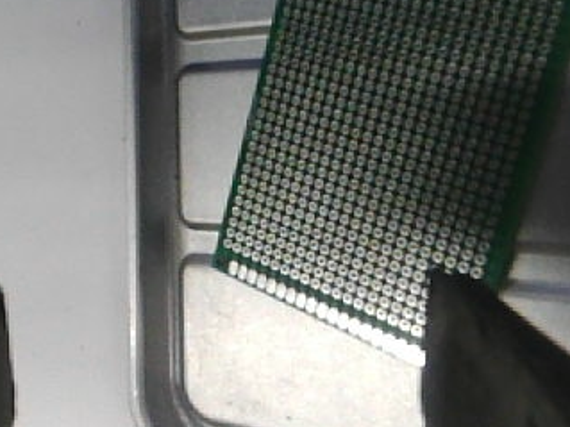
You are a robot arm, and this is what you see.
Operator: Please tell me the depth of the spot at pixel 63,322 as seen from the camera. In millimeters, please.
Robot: Its depth is about 231 mm.
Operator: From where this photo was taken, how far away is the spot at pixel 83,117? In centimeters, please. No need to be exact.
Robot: Around 22 cm.
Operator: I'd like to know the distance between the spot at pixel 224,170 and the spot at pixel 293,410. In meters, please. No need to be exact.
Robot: Looks like 0.05 m.
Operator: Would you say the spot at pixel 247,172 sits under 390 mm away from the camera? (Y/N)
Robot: Y
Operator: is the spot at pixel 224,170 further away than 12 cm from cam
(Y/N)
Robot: Y
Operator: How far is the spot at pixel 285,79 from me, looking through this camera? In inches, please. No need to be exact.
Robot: Somewhere near 7 in.
